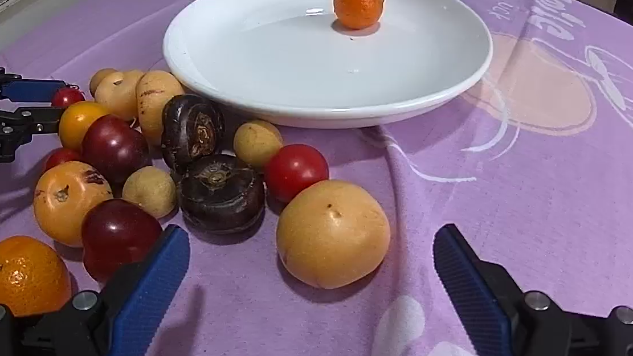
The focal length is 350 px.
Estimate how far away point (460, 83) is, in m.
0.187
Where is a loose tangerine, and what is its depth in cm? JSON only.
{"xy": [25, 275], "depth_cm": 10.3}
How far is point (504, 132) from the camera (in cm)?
21.1
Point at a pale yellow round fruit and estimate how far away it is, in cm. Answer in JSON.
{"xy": [333, 232], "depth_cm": 12.8}
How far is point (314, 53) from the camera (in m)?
0.272
